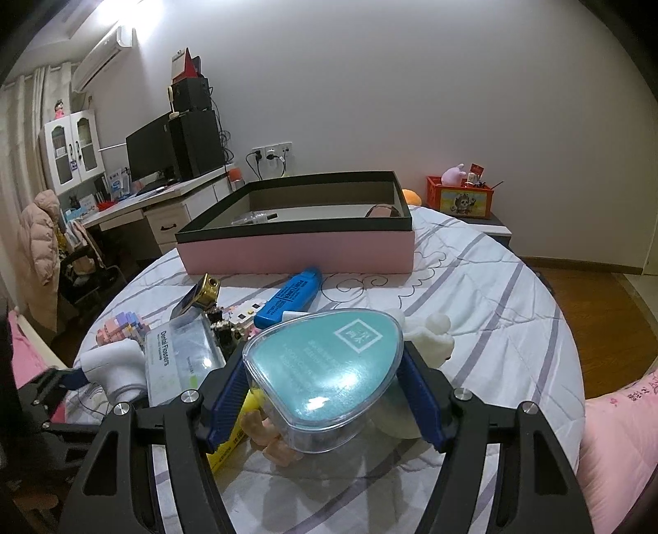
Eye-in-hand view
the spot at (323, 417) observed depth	3 inches
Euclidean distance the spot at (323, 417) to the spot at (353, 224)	7 inches
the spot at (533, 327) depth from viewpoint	6 inches
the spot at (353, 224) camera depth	9 inches
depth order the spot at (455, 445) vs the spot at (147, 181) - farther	The spot at (147, 181)
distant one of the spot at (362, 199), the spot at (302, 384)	The spot at (362, 199)
